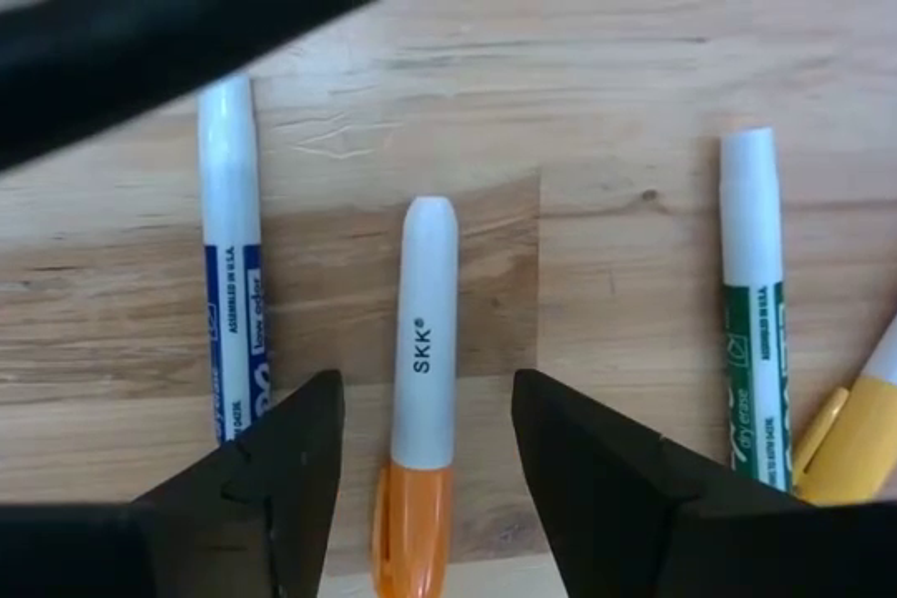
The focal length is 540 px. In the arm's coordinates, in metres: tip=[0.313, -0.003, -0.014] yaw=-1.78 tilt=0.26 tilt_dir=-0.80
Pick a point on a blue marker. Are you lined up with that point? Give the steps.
Blue marker: at (231, 264)
Where the gripper would land: (433, 398)
Error right in the picture ≈ -0.038 m
Error up in the picture ≈ 0.028 m
Picture right, in the arm's axes = (cos(yaw), sin(yaw)) = (cos(-1.78), sin(-1.78)) = (-0.208, -0.978)
Picture up, in the arm's axes = (-sin(yaw), cos(yaw)) = (0.978, -0.208)
Move = error right · picture right + error up · picture up = -0.038 · (-0.208, -0.978) + 0.028 · (0.978, -0.208) = (0.035, 0.031) m
Target = tip + move = (0.313, -0.003) + (0.035, 0.031) = (0.348, 0.028) m
Distance to move = √(0.035² + 0.031²) = 0.047 m
Lined up (within 0.02 m)? 0.047 ≥ 0.02, so no
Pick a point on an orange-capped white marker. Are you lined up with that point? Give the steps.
Orange-capped white marker: at (421, 366)
Where the gripper would land: (433, 398)
Error right in the picture ≈ -0.004 m
Error up in the picture ≈ 0.009 m
Picture right, in the arm's axes = (cos(yaw), sin(yaw)) = (cos(-1.78), sin(-1.78)) = (-0.208, -0.978)
Picture up, in the arm's axes = (-sin(yaw), cos(yaw)) = (0.978, -0.208)
Move = error right · picture right + error up · picture up = -0.004 · (-0.208, -0.978) + 0.009 · (0.978, -0.208) = (0.010, 0.002) m
Target = tip + move = (0.313, -0.003) + (0.010, 0.002) = (0.323, -0.001) m
Distance to move = √(0.010² + 0.002²) = 0.010 m
Lined up (within 0.02 m)? 0.010 < 0.02, so yes
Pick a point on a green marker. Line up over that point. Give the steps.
Green marker: at (754, 299)
Where the gripper would land: (433, 398)
Error right in the picture ≈ 0.063 m
Error up in the picture ≈ 0.020 m
Picture right, in the arm's axes = (cos(yaw), sin(yaw)) = (cos(-1.78), sin(-1.78)) = (-0.208, -0.978)
Picture up, in the arm's axes = (-sin(yaw), cos(yaw)) = (0.978, -0.208)
Move = error right · picture right + error up · picture up = 0.063 · (-0.208, -0.978) + 0.020 · (0.978, -0.208) = (0.006, -0.066) m
Target = tip + move = (0.313, -0.003) + (0.006, -0.066) = (0.319, -0.069) m
Distance to move = √(0.006² + (-0.066)²) = 0.066 m
Lined up already (within 0.02 m)? 0.066 ≥ 0.02, so no
